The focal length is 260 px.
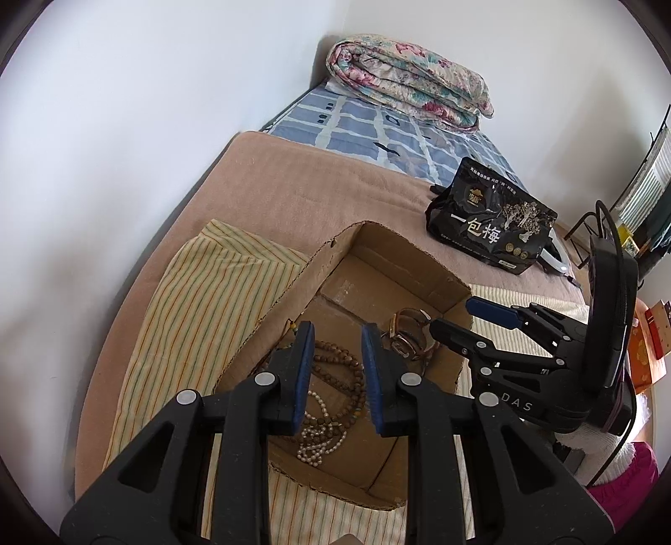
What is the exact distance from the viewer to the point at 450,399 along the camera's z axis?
0.228 feet

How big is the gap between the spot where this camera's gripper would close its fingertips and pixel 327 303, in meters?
0.15

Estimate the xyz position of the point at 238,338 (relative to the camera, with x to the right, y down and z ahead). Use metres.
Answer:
(-0.097, 0.073, 0.237)

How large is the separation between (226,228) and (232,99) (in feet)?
0.86

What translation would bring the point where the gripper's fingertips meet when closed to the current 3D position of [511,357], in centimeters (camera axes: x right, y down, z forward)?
(11.2, 2.5, 0.0)

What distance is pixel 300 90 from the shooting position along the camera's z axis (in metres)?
0.78

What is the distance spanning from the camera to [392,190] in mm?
479

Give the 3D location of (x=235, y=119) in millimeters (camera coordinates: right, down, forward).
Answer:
(-196, -281, 416)

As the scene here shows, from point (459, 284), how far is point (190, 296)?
306 millimetres

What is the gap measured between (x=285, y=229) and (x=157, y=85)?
0.840 feet

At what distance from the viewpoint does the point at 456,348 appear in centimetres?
16.3

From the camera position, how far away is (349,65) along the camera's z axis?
0.80 meters

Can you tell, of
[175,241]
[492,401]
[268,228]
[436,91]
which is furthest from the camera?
[436,91]

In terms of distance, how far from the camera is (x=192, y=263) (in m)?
0.27

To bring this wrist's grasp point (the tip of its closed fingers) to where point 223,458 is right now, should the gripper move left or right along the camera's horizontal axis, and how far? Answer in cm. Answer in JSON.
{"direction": "left", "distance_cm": 2.6}

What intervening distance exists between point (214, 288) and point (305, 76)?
87.9 centimetres

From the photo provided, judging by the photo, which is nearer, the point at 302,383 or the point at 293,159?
the point at 302,383

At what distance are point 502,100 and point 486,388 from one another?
1.76m

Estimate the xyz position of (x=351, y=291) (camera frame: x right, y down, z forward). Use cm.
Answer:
(1.8, 3.2, 29.9)

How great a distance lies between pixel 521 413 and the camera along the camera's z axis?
10.1 centimetres

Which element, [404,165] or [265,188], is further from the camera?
[404,165]

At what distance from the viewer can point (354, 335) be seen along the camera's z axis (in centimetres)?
27.0

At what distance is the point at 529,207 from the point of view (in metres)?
0.35

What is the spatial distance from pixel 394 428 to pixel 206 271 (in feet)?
0.89

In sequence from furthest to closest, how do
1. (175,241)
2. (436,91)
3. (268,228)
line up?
1. (436,91)
2. (268,228)
3. (175,241)

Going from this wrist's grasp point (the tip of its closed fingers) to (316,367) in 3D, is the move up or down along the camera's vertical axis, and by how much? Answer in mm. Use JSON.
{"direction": "down", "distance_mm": 64}
